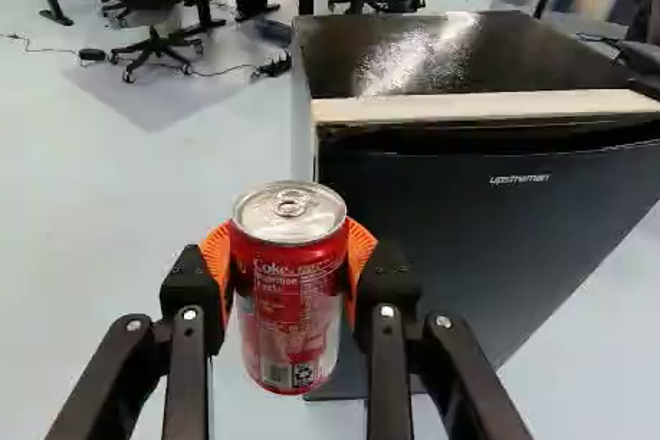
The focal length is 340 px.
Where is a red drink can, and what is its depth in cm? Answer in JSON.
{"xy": [286, 226], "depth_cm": 14.5}
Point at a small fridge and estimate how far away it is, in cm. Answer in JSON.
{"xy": [482, 140], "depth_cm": 38.2}
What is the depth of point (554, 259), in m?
0.510
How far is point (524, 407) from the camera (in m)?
0.849
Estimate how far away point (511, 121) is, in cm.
38.1
